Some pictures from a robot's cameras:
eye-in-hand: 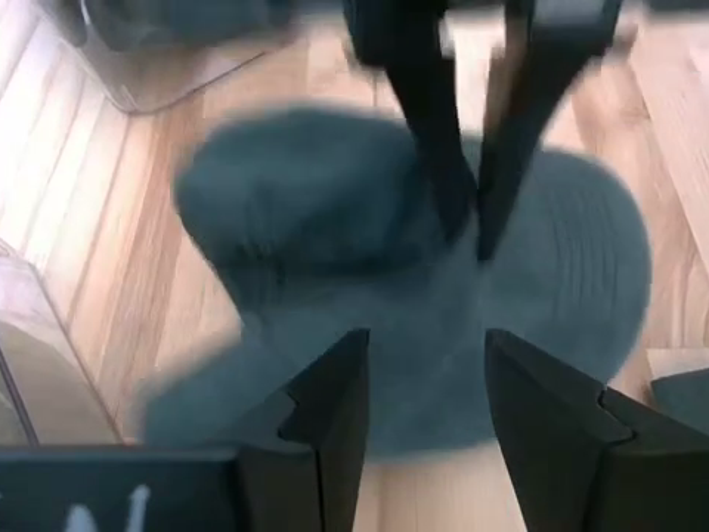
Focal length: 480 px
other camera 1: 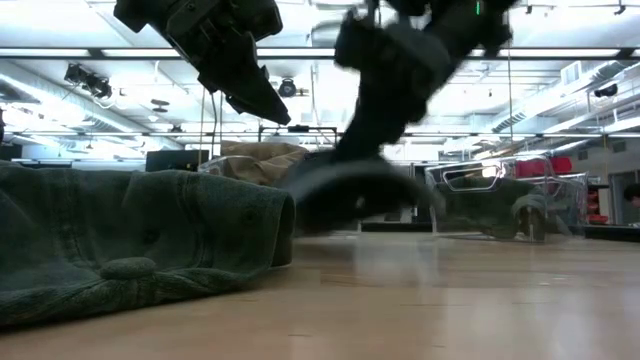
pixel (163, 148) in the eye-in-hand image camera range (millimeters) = 316
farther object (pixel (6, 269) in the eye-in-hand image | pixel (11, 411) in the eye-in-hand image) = pixel (6, 269) in the eye-in-hand image
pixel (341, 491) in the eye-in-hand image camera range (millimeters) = 73
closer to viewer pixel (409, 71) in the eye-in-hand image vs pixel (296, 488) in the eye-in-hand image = pixel (296, 488) in the eye-in-hand image
